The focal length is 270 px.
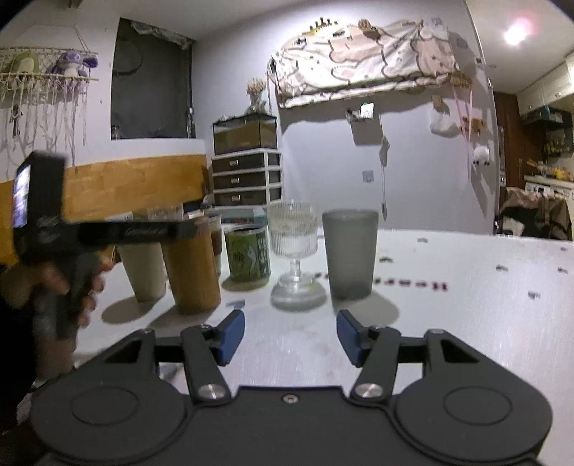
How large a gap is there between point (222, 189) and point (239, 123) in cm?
35.9

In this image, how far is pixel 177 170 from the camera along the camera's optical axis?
4.642ft

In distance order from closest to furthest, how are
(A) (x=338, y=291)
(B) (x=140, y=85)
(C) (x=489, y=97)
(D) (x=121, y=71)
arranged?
(A) (x=338, y=291) < (C) (x=489, y=97) < (D) (x=121, y=71) < (B) (x=140, y=85)

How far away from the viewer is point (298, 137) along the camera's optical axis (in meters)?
1.323

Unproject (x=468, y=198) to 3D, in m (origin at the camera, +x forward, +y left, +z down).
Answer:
(1.043, -0.824, -0.240)

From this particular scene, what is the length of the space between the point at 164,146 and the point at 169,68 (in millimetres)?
589

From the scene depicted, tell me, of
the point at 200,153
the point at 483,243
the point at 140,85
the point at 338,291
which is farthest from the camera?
the point at 200,153

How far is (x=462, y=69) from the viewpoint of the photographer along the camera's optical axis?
2.738 feet

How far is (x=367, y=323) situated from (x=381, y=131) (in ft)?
3.681

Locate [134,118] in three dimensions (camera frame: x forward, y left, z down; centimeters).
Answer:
(113.9, 86.7, -71.1)

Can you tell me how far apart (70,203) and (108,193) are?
8.26 inches

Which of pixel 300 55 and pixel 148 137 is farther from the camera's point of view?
pixel 148 137

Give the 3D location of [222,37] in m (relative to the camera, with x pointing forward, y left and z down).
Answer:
(1.303, 0.466, -1.393)

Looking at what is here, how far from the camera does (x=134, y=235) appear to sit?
0.179m

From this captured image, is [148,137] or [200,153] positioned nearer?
[148,137]

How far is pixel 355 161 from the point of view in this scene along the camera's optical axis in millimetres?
1244

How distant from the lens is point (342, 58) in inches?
41.97

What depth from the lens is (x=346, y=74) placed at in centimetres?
108.0

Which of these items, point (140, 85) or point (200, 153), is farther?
point (200, 153)

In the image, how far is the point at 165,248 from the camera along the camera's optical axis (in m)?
0.312

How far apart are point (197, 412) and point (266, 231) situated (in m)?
0.392

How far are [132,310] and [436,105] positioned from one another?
4.395 ft

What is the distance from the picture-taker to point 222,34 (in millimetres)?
1296
